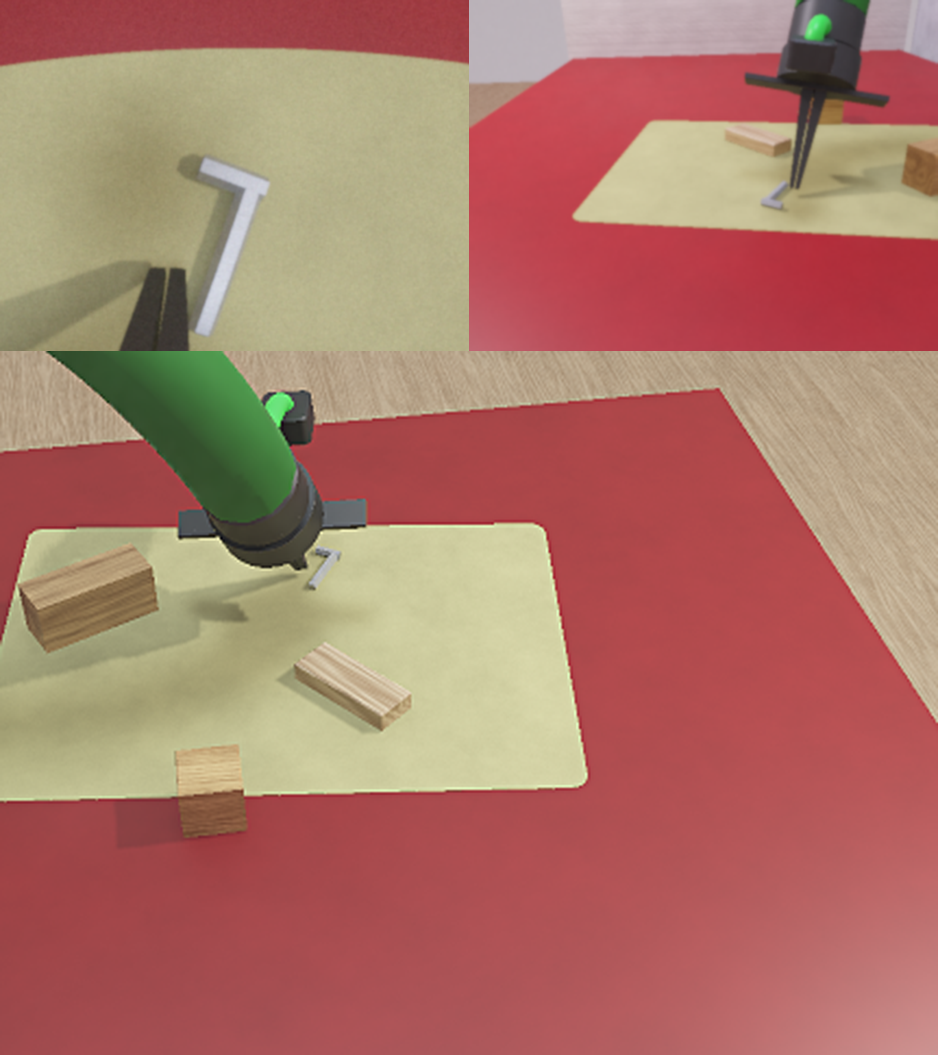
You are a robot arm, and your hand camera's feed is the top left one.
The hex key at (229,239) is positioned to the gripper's right.
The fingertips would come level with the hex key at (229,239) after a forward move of 0.8 cm.
